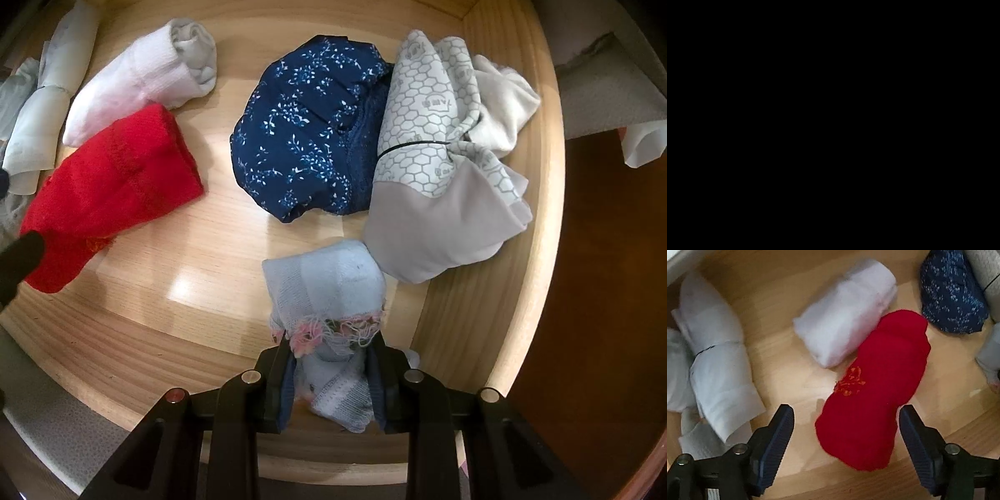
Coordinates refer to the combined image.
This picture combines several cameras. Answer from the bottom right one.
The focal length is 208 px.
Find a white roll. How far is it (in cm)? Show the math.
Location: (846, 314)
Edges: (808, 349), (892, 273)
Size in the image = √((892 − 808)² + (349 − 273)²) = 113 px
Actual size ≈ 8.7 cm
Distance = focal length × actual size / size in the image = 208 × 8.7 / 113 = 16.0 cm
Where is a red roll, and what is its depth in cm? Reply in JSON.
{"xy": [879, 379], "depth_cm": 13.2}
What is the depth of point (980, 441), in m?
0.136
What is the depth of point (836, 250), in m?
0.208
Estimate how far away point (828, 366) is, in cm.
16.2
